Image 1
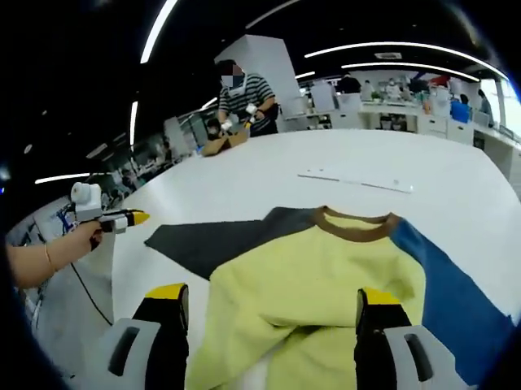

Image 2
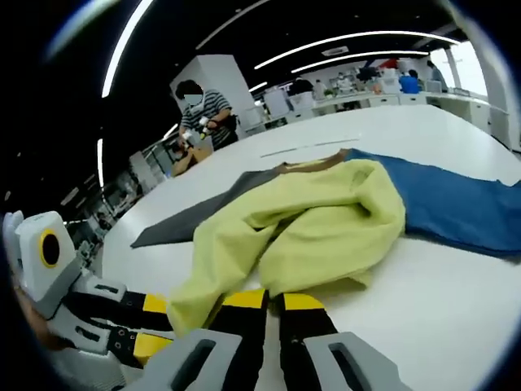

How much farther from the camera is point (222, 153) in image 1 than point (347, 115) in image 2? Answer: 486 mm.
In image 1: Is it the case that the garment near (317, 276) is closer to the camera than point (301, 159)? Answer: Yes.
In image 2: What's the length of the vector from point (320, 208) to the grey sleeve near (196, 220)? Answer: 246 mm.
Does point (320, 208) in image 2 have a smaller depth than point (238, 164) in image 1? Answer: Yes.
